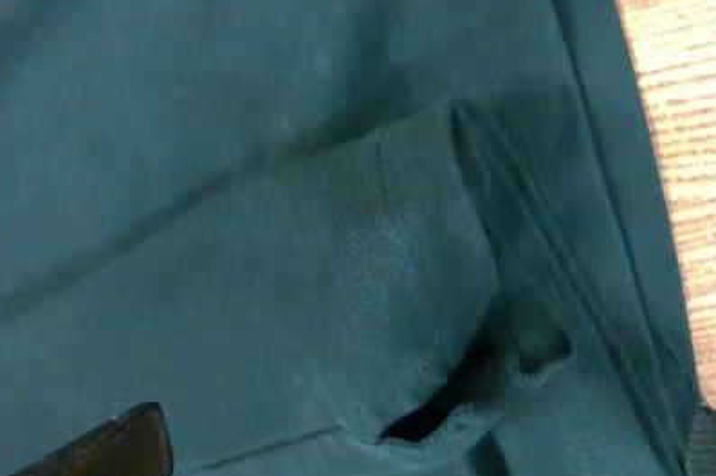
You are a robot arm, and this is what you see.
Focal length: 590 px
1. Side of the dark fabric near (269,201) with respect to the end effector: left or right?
left
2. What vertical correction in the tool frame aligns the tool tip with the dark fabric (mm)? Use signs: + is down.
-6
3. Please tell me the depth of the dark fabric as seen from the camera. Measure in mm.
169
